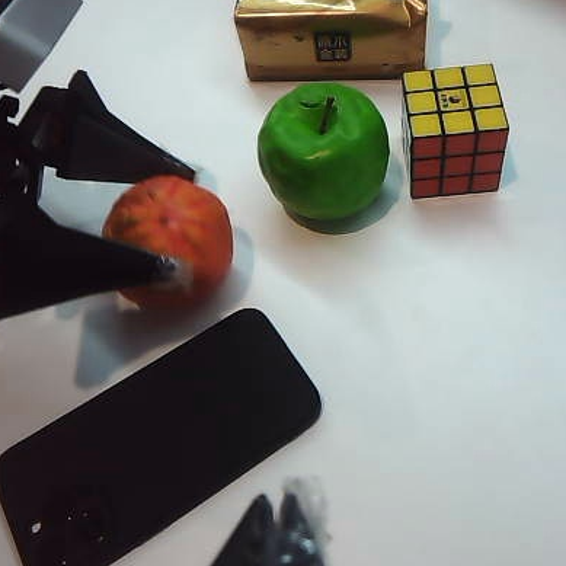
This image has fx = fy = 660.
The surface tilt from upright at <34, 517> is 88°.
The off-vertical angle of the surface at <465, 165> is 1°.
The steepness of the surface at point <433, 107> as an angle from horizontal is 0°.
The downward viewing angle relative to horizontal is 58°.
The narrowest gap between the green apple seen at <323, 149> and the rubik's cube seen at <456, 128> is 0.4 inches.
